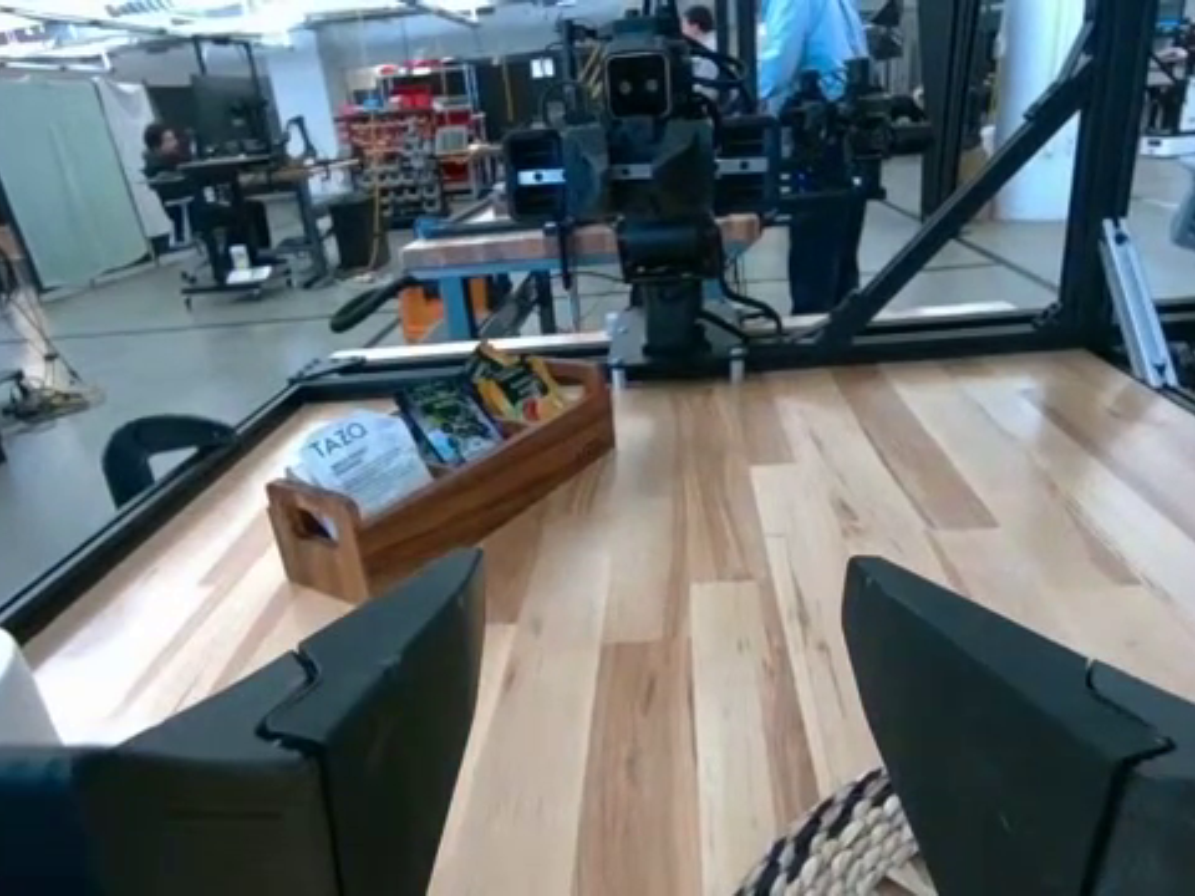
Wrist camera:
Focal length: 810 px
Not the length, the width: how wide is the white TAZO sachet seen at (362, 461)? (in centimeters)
6.1 centimeters
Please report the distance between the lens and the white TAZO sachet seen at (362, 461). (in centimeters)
45.8 centimeters
